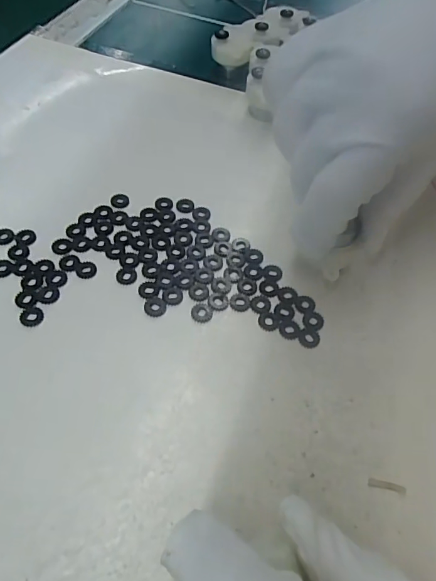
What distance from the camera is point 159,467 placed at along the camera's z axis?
0.187 m

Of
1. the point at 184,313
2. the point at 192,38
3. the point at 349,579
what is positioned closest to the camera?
the point at 349,579

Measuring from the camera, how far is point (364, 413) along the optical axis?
202 mm

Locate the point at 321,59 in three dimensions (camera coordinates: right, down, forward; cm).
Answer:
(4.4, -9.8, 18.4)

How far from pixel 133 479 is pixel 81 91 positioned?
0.890ft

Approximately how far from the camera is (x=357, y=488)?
184 mm

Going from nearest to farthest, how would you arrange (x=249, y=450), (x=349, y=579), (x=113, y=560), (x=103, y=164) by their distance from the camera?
1. (x=349, y=579)
2. (x=113, y=560)
3. (x=249, y=450)
4. (x=103, y=164)

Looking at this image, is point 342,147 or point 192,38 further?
point 192,38

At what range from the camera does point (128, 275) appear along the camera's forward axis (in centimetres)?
23.7

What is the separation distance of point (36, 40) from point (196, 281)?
0.886ft

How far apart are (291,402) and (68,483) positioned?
0.099 metres

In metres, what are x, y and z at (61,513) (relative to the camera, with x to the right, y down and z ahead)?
(-0.060, 0.086, 0.176)

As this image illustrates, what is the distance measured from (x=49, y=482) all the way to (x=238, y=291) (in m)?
0.122

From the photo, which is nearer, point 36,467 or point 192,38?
point 36,467

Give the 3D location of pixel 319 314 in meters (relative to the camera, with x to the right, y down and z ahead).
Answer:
(0.053, 0.012, 0.230)

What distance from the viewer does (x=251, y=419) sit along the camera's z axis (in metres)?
0.200

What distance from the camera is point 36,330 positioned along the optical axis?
21.6 centimetres

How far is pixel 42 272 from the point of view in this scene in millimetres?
234

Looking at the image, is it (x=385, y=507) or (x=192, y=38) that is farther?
(x=192, y=38)

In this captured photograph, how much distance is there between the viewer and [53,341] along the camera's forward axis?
0.702ft

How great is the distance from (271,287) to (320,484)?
0.098 m

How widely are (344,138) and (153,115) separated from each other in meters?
0.183

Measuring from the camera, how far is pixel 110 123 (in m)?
0.311
